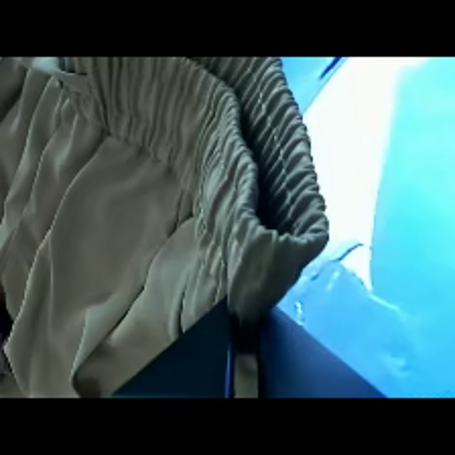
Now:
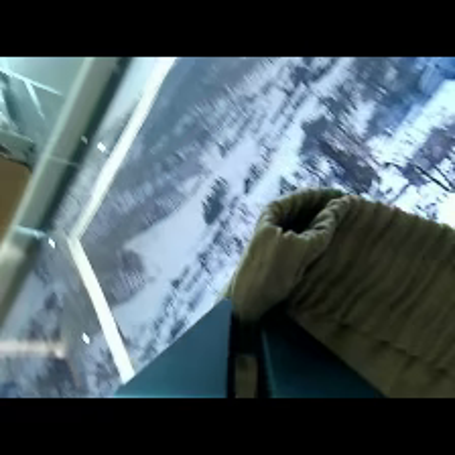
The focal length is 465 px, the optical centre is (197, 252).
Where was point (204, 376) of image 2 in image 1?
on the gripper
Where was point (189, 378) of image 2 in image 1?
on the gripper
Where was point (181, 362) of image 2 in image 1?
on the gripper
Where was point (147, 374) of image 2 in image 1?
on the gripper
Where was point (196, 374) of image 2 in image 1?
on the gripper
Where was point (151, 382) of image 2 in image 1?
on the gripper
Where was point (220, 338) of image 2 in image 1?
on the gripper
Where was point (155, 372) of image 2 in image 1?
on the gripper
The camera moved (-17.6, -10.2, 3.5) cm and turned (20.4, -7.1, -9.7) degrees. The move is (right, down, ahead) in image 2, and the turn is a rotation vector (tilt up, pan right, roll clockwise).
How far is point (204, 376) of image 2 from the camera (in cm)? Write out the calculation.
Match in image 1: it moves with the camera, so can't triangulate
Depth ~ 10.6 cm
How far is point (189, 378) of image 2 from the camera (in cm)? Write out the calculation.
Match in image 1: it moves with the camera, so can't triangulate
Depth ~ 10.5 cm
